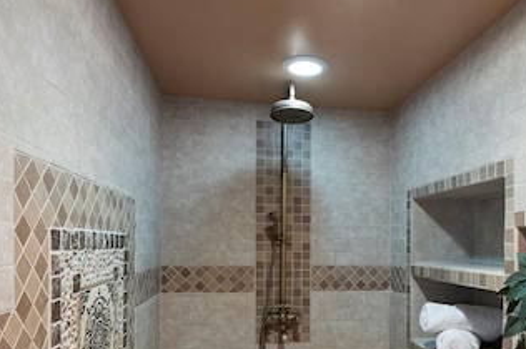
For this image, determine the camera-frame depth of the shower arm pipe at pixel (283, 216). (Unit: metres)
The z-distance from the camera to the shower arm pipe at pixel (283, 216) is 2.86 metres.
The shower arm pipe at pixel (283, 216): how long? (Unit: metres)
Tip to tip, the shower arm pipe at pixel (283, 216) measures about 1.05 metres.
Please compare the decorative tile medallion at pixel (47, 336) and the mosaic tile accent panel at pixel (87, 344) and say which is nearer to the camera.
Comparing the decorative tile medallion at pixel (47, 336) with the mosaic tile accent panel at pixel (87, 344), the nearer to the camera is the decorative tile medallion.
